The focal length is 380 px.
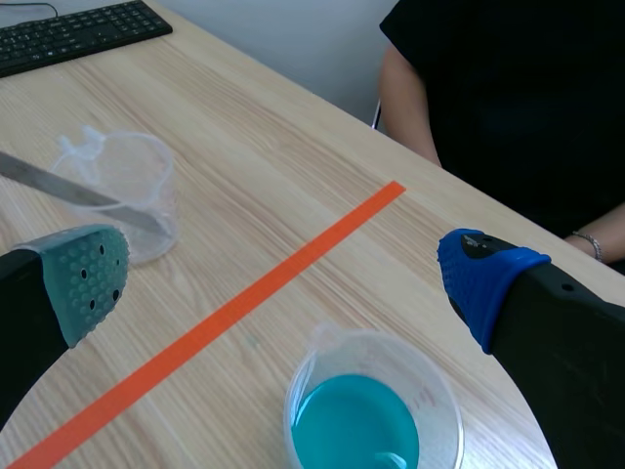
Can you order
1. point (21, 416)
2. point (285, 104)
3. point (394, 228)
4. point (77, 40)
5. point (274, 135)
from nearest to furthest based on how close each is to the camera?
1. point (21, 416)
2. point (394, 228)
3. point (274, 135)
4. point (285, 104)
5. point (77, 40)

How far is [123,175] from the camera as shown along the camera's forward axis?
0.352 meters

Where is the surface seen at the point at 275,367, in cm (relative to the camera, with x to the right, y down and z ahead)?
(-3.3, 10.4, 29.5)

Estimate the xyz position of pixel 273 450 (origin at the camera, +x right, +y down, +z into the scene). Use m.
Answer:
(-0.030, 0.148, 0.258)

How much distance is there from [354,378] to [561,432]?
0.197 meters

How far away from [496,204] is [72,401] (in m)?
0.434

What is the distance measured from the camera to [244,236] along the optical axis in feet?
1.231

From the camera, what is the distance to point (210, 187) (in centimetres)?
41.6

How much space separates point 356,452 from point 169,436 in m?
0.128

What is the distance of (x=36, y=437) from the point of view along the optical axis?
25.4cm

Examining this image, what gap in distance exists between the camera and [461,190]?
439 mm

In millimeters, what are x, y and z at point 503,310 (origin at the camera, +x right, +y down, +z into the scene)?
(44, 18, 90)

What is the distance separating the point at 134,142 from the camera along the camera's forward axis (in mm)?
332

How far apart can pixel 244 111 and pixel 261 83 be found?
0.075 metres

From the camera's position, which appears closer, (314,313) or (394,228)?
(314,313)

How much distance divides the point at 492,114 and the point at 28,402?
61.3cm

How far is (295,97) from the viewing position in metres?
0.541

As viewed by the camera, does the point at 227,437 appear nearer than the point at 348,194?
Yes

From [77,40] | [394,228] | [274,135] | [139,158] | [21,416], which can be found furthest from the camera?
[77,40]

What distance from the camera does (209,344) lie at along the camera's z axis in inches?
11.94

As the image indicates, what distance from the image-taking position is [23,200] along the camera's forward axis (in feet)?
1.266

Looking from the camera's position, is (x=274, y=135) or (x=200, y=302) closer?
(x=200, y=302)

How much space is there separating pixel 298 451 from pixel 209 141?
35.9 centimetres
